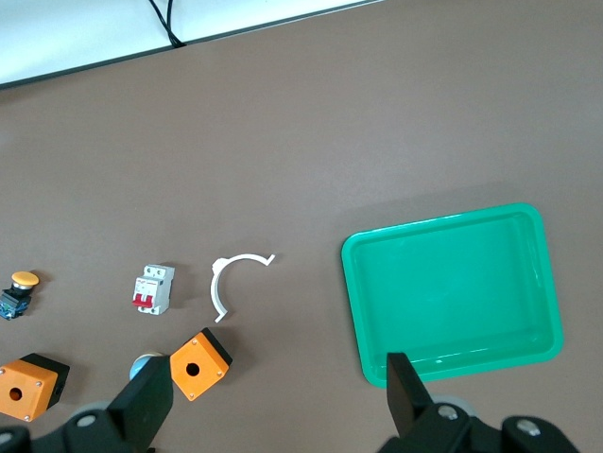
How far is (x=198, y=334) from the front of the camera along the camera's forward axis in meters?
0.603

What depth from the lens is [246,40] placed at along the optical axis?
0.634 meters

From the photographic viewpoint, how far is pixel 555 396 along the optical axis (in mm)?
619

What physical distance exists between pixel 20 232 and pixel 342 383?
64.0 centimetres

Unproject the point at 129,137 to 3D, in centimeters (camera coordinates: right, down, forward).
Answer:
(-30.6, -15.7, 64.7)

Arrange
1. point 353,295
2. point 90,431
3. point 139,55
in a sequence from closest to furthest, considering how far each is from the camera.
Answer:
point 90,431, point 353,295, point 139,55

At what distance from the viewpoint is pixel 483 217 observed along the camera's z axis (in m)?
0.602

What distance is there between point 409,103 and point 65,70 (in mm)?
610

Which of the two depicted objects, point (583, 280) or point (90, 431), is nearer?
point (90, 431)

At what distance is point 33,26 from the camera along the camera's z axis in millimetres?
648

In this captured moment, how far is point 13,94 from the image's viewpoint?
2.151 feet

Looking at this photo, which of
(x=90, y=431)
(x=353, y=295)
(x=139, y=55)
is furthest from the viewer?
(x=139, y=55)

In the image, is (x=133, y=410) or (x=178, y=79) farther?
(x=178, y=79)

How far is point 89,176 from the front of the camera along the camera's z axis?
652 mm

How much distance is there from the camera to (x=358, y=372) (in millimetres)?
635

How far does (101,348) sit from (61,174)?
1.055 ft

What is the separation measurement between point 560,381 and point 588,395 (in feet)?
0.166

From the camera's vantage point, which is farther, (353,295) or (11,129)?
(11,129)

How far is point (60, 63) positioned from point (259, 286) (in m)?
0.531

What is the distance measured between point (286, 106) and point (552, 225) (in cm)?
49.8

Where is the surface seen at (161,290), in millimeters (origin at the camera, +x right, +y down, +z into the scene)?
(-234, 107, 608)

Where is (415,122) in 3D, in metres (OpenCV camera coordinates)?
(0.195, -0.178, 0.623)

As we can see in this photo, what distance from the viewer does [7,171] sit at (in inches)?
25.94
